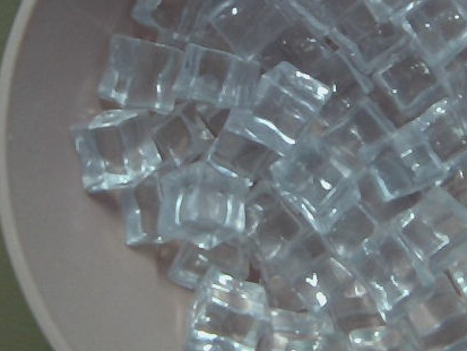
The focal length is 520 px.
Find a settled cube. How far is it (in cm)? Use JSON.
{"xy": [228, 313], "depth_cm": 17.4}
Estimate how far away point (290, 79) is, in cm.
18.6
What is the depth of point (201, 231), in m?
0.172
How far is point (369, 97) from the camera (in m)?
0.196
